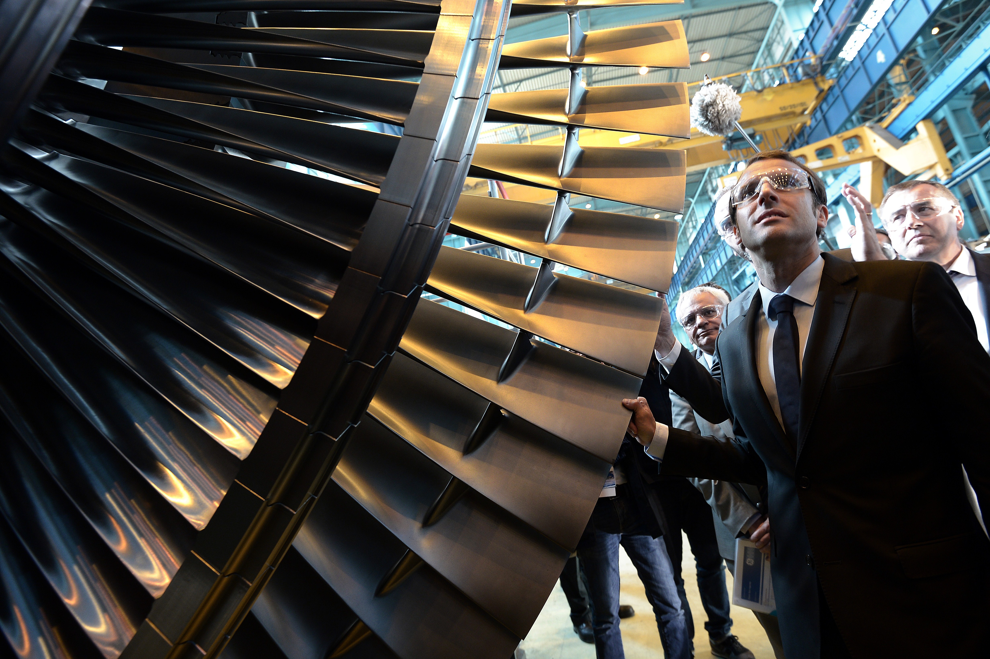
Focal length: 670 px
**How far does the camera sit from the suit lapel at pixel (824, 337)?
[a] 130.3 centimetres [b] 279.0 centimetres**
[a] 130.3 centimetres

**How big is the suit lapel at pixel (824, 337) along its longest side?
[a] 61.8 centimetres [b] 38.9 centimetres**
[b] 38.9 centimetres

